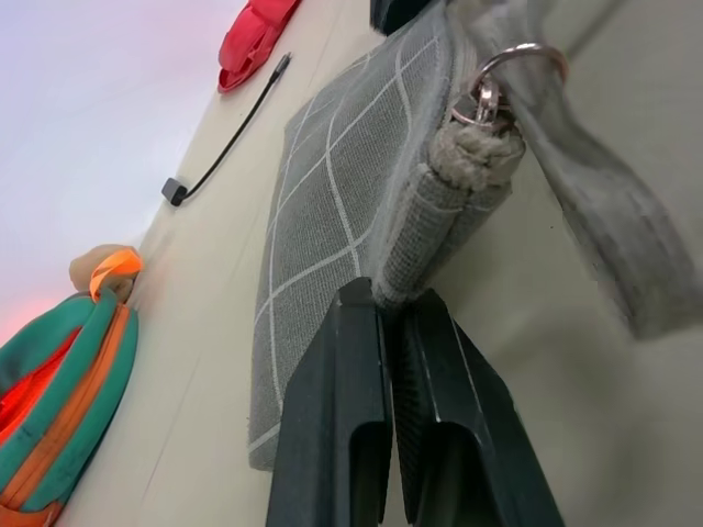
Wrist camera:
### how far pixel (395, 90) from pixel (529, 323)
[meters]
Approximately 0.082 m.

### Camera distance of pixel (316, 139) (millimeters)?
The depth is 166 mm.

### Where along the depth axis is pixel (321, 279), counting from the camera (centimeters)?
Depth: 12.5 cm.

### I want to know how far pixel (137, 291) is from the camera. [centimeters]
That's 49.0 cm.

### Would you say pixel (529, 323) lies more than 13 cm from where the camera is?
nope

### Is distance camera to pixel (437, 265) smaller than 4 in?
yep

